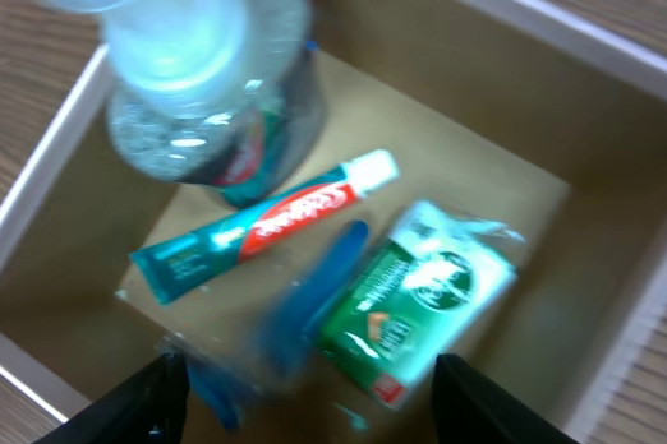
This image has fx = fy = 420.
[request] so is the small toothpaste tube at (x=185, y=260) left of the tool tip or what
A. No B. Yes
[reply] B
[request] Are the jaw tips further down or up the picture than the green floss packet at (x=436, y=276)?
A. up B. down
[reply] B
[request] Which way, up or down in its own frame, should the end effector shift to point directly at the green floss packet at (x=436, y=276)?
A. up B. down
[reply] B
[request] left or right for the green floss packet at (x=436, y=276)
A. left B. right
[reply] B
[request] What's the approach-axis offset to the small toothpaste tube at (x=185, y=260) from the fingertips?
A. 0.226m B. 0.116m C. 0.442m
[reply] B
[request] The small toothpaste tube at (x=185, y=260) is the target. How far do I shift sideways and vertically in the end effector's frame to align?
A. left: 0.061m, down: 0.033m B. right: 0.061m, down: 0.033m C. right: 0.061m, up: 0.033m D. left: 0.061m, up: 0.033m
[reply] A
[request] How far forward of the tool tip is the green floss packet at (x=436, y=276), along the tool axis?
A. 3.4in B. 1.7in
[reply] A
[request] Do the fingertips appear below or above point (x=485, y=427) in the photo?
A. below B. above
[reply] B
